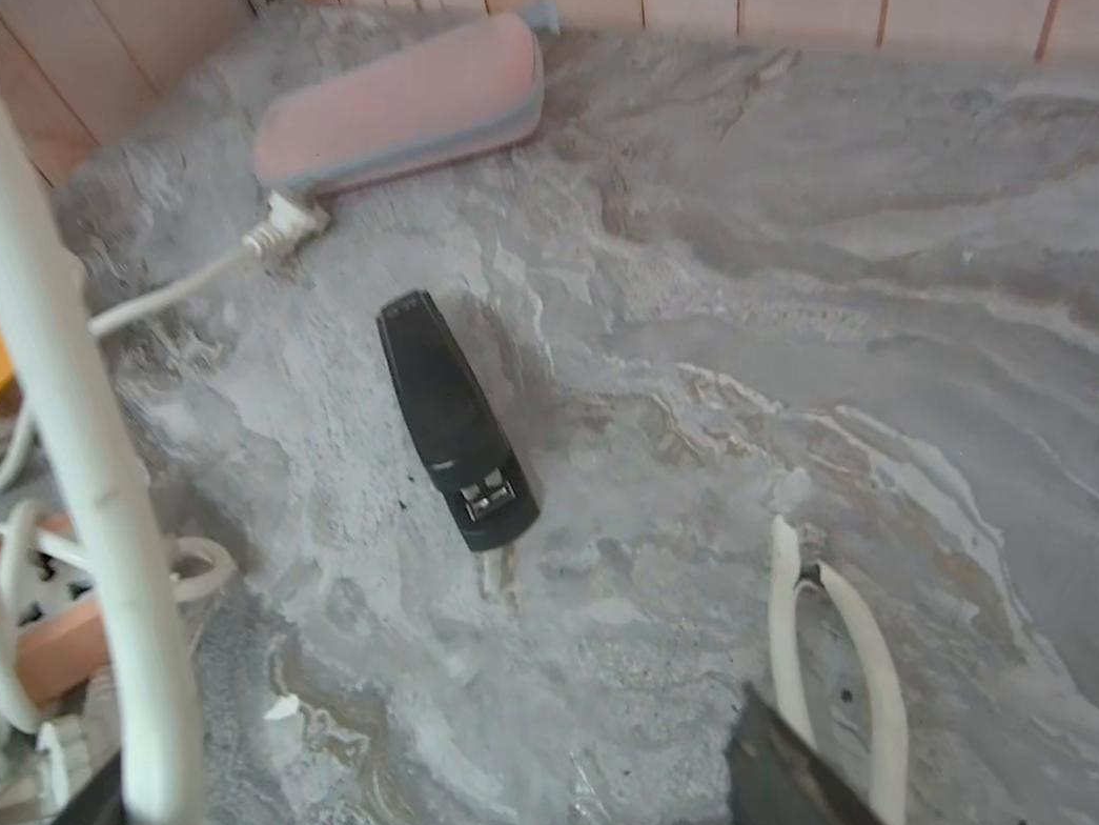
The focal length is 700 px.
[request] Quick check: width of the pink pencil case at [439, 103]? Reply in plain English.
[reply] It's about 0.071 m across.
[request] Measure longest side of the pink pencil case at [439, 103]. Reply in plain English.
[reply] I make the pink pencil case at [439, 103] about 0.170 m.
